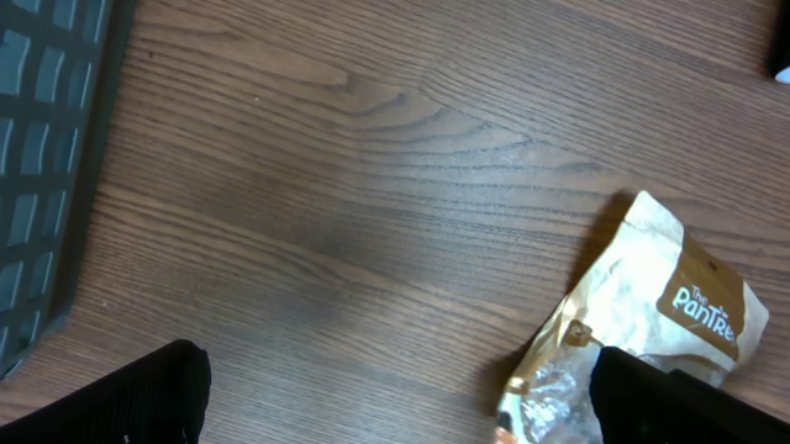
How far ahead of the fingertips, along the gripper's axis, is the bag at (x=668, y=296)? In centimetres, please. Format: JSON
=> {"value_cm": 14.8}
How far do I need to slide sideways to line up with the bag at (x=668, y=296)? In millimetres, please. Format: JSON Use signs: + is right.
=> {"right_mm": 183}
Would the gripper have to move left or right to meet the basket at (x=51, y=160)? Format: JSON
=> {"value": "left"}
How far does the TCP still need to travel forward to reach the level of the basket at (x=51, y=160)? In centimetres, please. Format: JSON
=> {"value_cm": 12.8}
